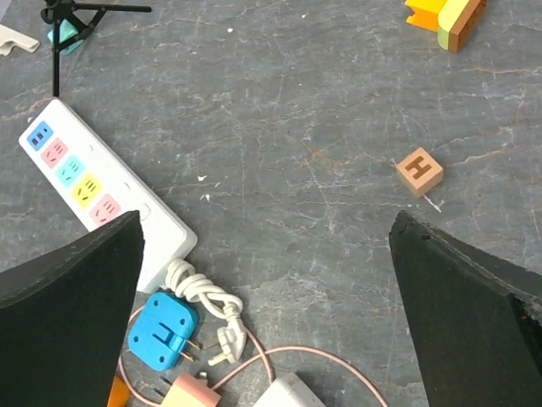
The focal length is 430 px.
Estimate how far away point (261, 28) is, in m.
0.539
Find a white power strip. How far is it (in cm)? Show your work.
Location: (102, 189)
Endpoints: (80, 219), (130, 169)
Apparent size = sqrt((130 - 80)^2 + (219 - 169)^2) = 71 px
Physical size ≈ 8.0 cm
Distance from the camera = focal length * physical size / apparent size = 430 * 8.0 / 71 = 48.5 cm
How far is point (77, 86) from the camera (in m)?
0.612
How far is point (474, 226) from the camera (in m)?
0.378
